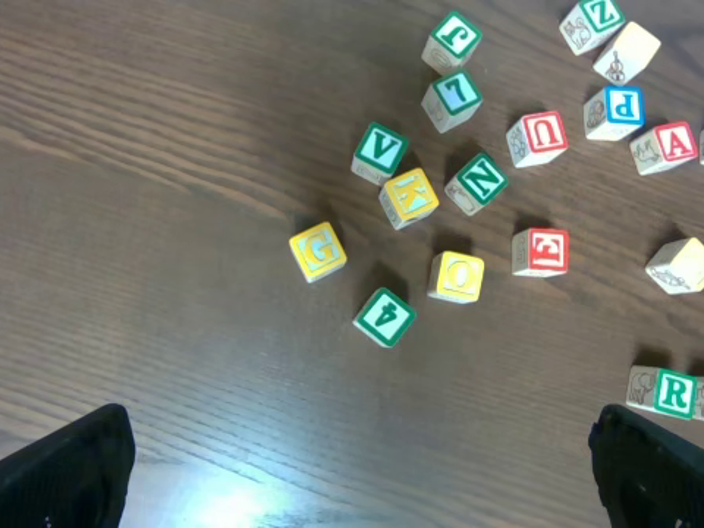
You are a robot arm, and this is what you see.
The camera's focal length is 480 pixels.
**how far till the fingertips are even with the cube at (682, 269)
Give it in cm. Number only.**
23.7

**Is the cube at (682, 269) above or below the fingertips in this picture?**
above

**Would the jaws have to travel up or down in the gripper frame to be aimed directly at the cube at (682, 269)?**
down

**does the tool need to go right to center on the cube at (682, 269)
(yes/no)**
yes

